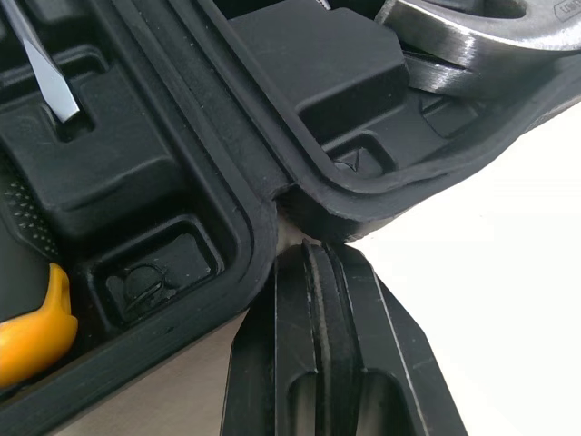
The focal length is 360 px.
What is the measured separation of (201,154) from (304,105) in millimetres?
28

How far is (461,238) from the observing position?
0.368 feet

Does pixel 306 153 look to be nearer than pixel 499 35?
Yes

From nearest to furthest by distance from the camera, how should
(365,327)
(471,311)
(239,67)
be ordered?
1. (365,327)
2. (239,67)
3. (471,311)

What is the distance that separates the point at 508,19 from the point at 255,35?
2.83 inches

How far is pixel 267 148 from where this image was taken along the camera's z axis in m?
0.077

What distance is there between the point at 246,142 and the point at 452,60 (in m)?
0.068

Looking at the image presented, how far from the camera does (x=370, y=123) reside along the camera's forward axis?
103 mm

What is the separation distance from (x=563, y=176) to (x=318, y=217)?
3.92 inches

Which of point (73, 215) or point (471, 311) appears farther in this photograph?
point (471, 311)

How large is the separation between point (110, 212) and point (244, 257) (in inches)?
1.34

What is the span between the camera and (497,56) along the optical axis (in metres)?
0.098

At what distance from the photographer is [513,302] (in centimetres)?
10.7

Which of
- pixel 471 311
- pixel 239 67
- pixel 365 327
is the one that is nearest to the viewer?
pixel 365 327

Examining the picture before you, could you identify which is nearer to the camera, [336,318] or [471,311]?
[336,318]

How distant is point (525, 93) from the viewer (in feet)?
0.330

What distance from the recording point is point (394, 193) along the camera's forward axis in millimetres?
78

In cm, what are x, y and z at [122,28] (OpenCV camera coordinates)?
(-4.2, -4.7, 8.8)

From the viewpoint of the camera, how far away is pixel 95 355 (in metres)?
0.060

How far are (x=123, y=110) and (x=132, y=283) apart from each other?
0.132ft

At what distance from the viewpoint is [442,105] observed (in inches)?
4.26

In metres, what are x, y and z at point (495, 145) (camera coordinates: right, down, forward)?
(0.052, -0.018, 0.090)

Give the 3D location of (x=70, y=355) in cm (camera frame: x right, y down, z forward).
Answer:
(-4.5, 2.8, 7.3)
